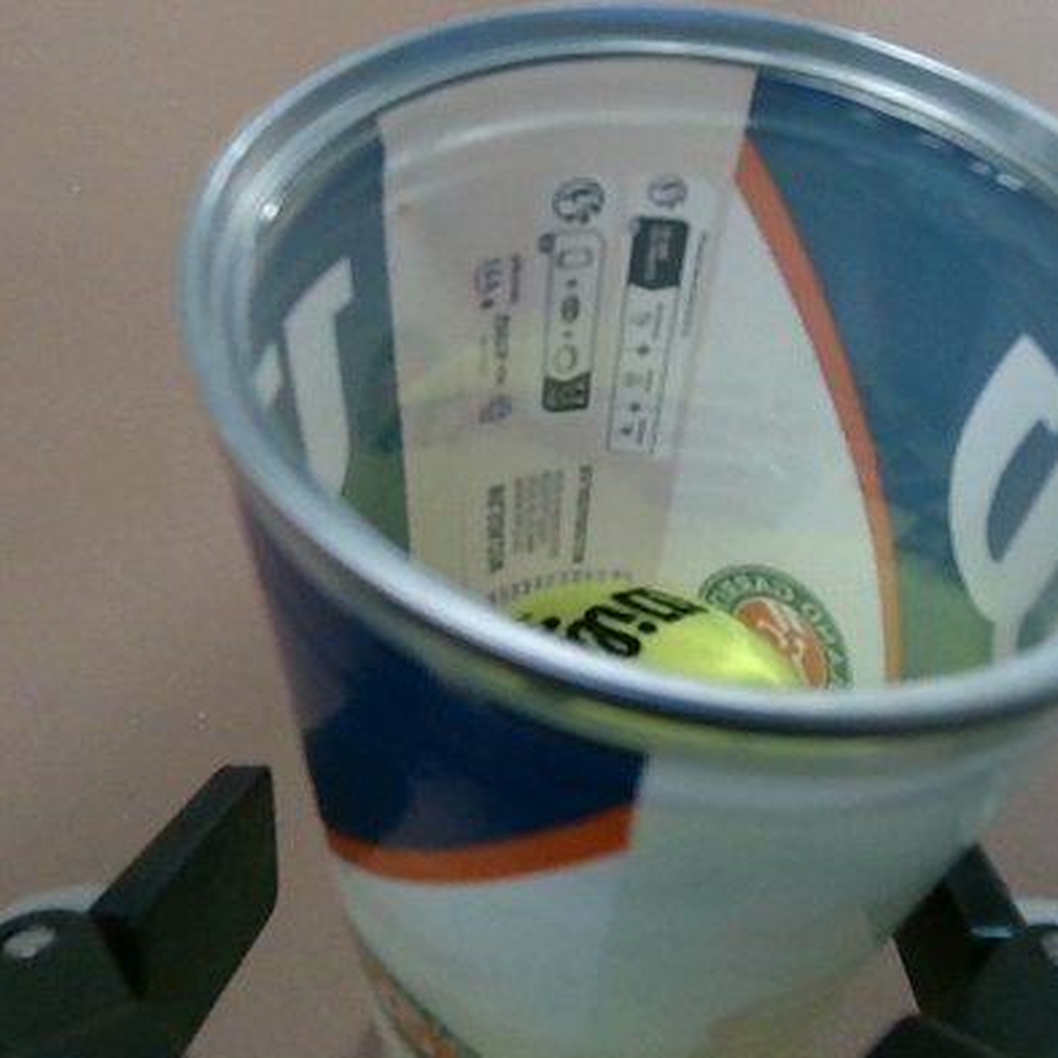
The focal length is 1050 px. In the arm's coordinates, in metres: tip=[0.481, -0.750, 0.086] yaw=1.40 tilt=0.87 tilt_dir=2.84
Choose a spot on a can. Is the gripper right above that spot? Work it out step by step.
Can: pixel (744, 310)
Going straight down, the gripper lands at: (545, 1006)
Gap right in the picture ~ 0.010 m
Gap up in the picture ~ 0.027 m
Picture right, in the arm's axes = (cos(yaw), sin(yaw)) = (cos(1.40), sin(1.40)) = (0.170, 0.985)
Picture up, in the arm's axes = (-sin(yaw), cos(yaw)) = (-0.985, 0.170)
Move = gap right * picture right + gap up * picture up = 0.010 * (0.170, 0.985) + 0.027 * (-0.985, 0.170) = (-0.025, 0.014) m
Target = tip + move = (0.481, -0.750) + (-0.025, 0.014) = (0.456, -0.736) m
Distance to move = sqrt((-0.025)**2 + 0.014**2) = 0.029 m
Lined up (within 0.02 m)? 0.029 >= 0.02, so no
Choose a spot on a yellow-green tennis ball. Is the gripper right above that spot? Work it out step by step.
Yellow-green tennis ball: pixel (631, 620)
Going straight down, the gripper lands at: (545, 1006)
Gap right in the picture ~ 0.004 m
Gap up in the picture ~ 0.022 m
Picture right, in the arm's axes = (cos(yaw), sin(yaw)) = (cos(1.40), sin(1.40)) = (0.170, 0.985)
Picture up, in the arm's axes = (-sin(yaw), cos(yaw)) = (-0.985, 0.170)
Move = gap right * picture right + gap up * picture up = 0.004 * (0.170, 0.985) + 0.022 * (-0.985, 0.170) = (-0.021, 0.008) m
Target = tip + move = (0.481, -0.750) + (-0.021, 0.008) = (0.460, -0.742) m
Distance to move = sqrt((-0.021)**2 + 0.008**2) = 0.022 m
Lined up (within 0.02 m)? 0.022 >= 0.02, so no
